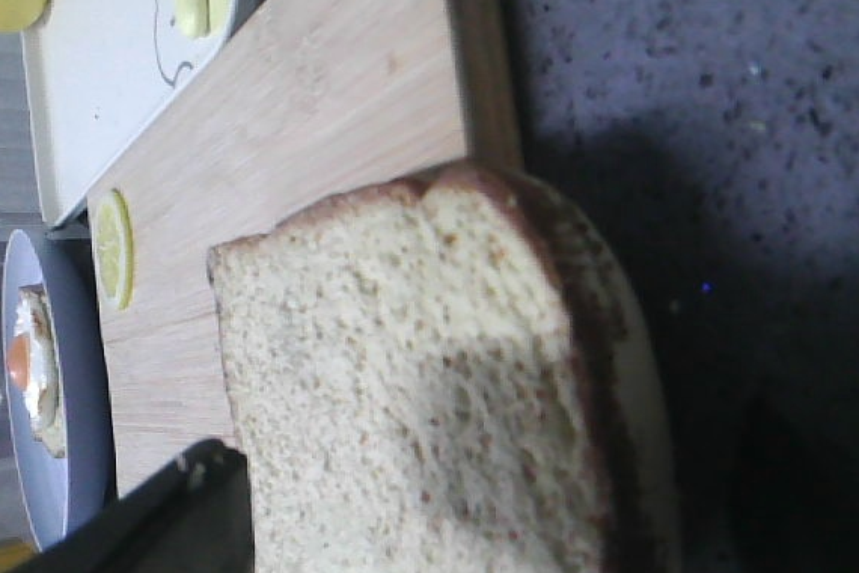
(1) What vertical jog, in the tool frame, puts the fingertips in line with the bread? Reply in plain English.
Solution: On the wrist cam picture, the bread is away from where the fingers aim, vertically, by 1.0 centimetres up.
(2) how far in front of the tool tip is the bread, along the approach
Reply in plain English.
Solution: Ignoring sideways offset, the bread is ahead of the fingertips along the gripper's axis by 2.4 centimetres.
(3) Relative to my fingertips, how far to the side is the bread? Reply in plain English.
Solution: To line the gripper up with the bread, it needs to move 0.9 centimetres to the left.
